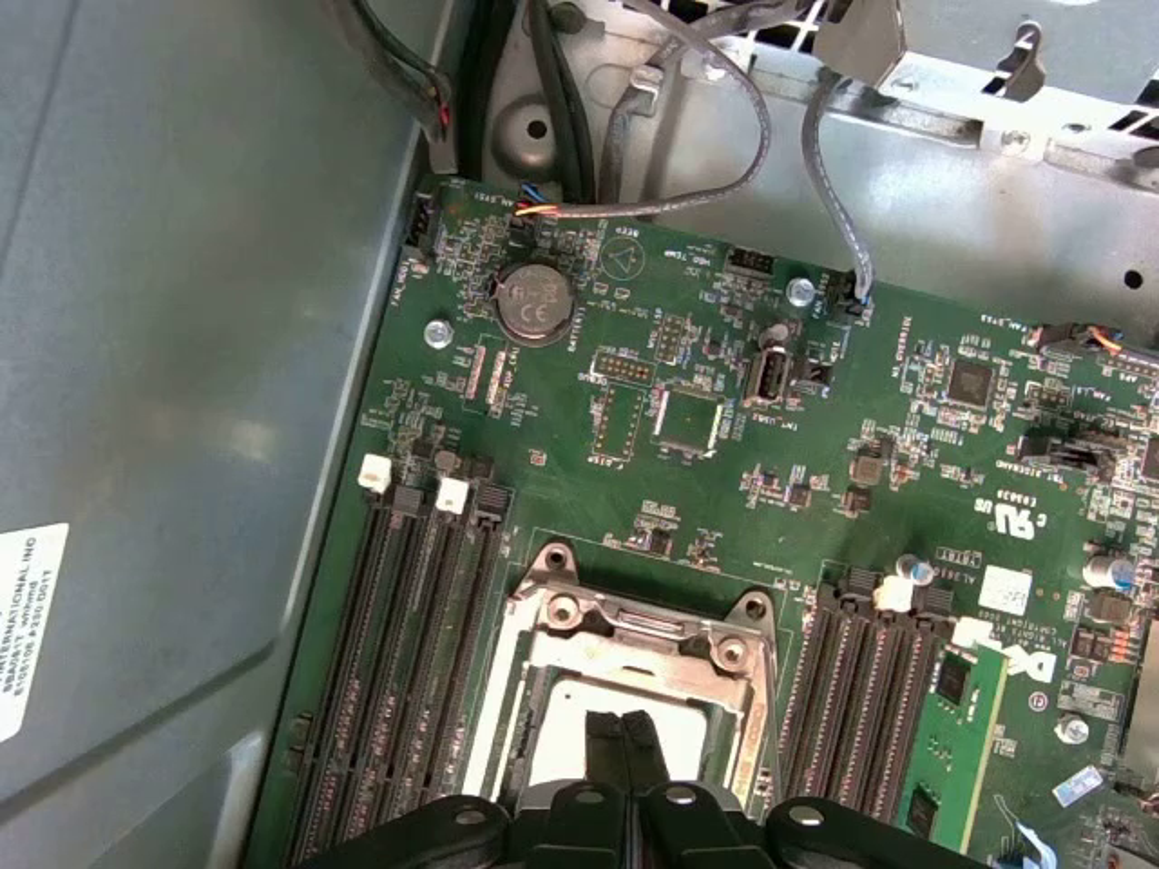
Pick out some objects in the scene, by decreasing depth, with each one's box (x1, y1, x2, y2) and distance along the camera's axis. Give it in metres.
1. green motherboard: [246, 181, 1159, 869], 0.196 m
2. black memory slot: [424, 523, 502, 802], 0.192 m
3. black memory slot: [340, 520, 449, 842], 0.191 m
4. black memory slot: [779, 606, 837, 795], 0.191 m
5. black memory slot: [786, 597, 855, 797], 0.190 m
6. black memory slot: [292, 505, 407, 864], 0.190 m
7. black memory slot: [829, 626, 904, 809], 0.189 m
8. black memory slot: [860, 626, 936, 824], 0.189 m
9. gray cable: [554, 0, 771, 219], 0.180 m
10. gray cable: [357, 0, 455, 105], 0.137 m

